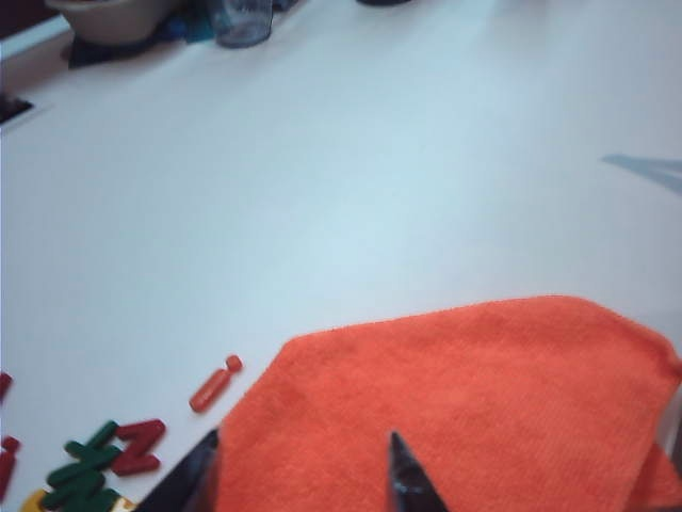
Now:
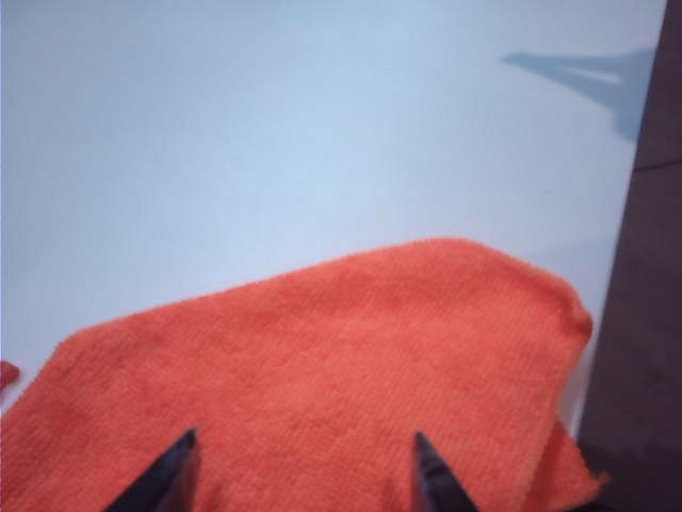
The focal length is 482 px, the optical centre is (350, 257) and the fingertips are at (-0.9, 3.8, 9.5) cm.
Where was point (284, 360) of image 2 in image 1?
[441, 372]
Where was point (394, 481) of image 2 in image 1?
[534, 461]
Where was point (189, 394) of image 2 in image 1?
[375, 387]
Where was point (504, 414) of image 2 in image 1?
[615, 427]
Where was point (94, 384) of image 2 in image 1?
[307, 374]
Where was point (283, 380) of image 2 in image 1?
[443, 385]
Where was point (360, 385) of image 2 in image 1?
[502, 395]
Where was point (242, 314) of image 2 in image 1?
[408, 336]
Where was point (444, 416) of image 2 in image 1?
[569, 423]
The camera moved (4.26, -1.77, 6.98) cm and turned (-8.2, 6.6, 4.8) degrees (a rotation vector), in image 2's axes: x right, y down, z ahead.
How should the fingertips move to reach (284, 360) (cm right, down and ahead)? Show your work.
Match in image 1: (441, 372)
Lens distortion: small
Without the rotation = (441, 372) rotated by (8.2, -6.6, -4.8) degrees = (389, 294)
Disparity in x = 389 - 284 = 105 px
Pixels from centre = 389 - 350 = 39 px
Depth = (focal length * move right - pixels from centre * move ahead) / disparity = (482 * 4.26 - 39 * 6.98) / 105 = (2053.32 - 272.22) / 105 = 1781.1 / 105 = 17.0 cm
Right of the camera = (x - centre x) * depth / focal length = (284 - 350) * 17.0 / 482 = -2.3 cm
Down from the camera = (y - centre y) * depth / focal length = (360 - 257) * 17.0 / 482 = 3.6 cm
From the fingertips = (right, down, depth) - fingertips = (-2.3, 3.6, 17.0) - (-0.9, 3.8, 9.5) = (-1.4, -0.2, 7.5) cm
If I closed now, would that point be between the fingertips? no
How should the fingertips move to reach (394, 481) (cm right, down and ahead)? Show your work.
Match in image 1: (534, 461)
Lens distortion: small
Without the rotation = (534, 461) rotated by (8.2, -6.6, -4.8) degrees = (478, 366)
Disparity in y = 366 - 481 = -115 px
Pixels from centre = 366 - 257 = 109 px
Depth = (focal length * move down - pixels from centre * move ahead) / disparity = (482 * (-1.77) - 109 * 6.98) / (-115) = (-853.14 - 760.82) / (-115) = -1613.96 / (-115) = 14.0 cm
Right of the camera = (x - centre x) * depth / focal length = (394 - 350) * 14.0 / 482 = 1.3 cm
Down from the camera = (y - centre y) * depth / focal length = (481 - 257) * 14.0 / 482 = 6.5 cm
From the fingertips = (right, down, depth) - fingertips = (1.3, 6.5, 14.0) - (-0.9, 3.8, 9.5) = (2.2, 2.7, 4.5) cm
If I closed now, would that point be between the fingertips? no
